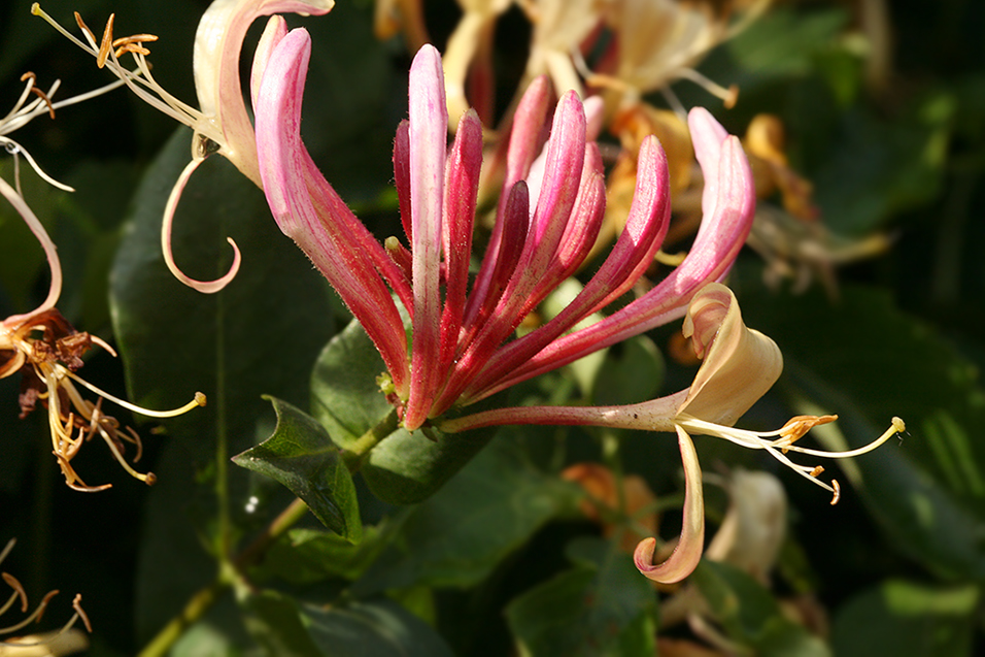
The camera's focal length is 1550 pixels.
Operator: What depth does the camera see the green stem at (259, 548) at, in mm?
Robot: About 193 millimeters
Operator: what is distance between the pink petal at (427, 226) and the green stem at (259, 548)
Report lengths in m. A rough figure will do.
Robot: About 0.06 meters
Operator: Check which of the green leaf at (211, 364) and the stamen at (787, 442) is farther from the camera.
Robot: The green leaf
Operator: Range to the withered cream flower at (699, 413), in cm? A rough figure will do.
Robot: About 16 centimeters
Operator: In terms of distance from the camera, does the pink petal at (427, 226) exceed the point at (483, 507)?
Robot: Nope
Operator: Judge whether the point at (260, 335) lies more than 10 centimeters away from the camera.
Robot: Yep
